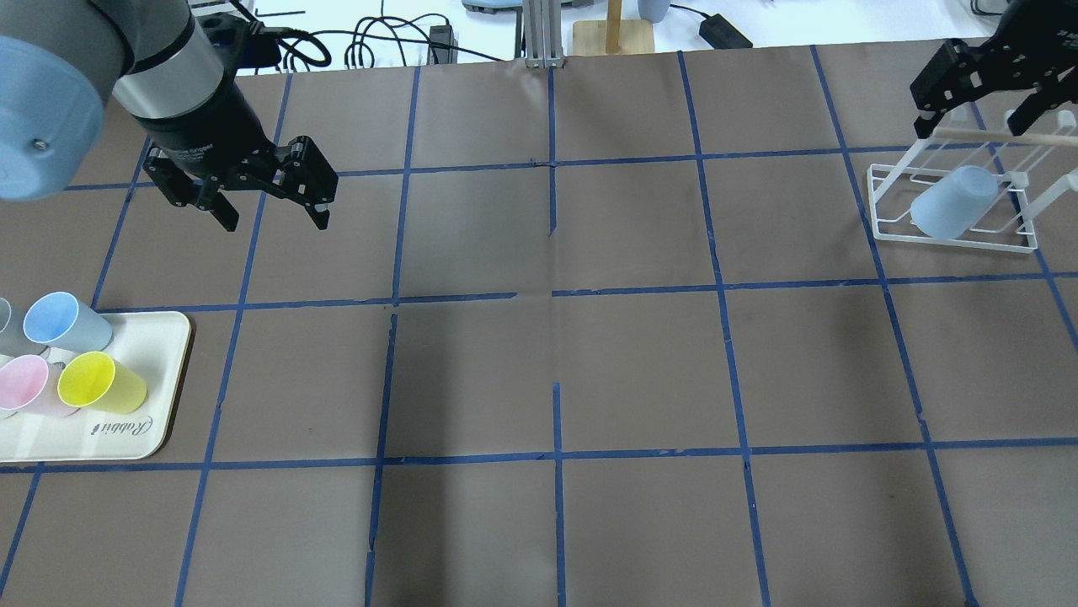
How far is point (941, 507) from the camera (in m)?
0.735
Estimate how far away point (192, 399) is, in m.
0.847
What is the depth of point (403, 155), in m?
1.004
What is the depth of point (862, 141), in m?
0.964
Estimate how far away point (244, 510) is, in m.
0.776
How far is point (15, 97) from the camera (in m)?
0.264
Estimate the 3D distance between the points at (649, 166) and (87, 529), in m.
0.957
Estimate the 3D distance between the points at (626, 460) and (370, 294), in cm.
45.1
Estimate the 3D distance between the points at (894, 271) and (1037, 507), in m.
0.345
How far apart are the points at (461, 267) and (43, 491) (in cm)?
64.5
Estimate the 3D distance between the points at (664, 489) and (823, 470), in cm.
20.5
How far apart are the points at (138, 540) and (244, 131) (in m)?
0.618
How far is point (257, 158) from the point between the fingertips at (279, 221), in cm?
10.6
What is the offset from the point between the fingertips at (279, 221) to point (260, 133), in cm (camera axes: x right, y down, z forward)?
3.1, -5.7, -10.3
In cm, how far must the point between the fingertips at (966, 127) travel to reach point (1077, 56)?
12.6
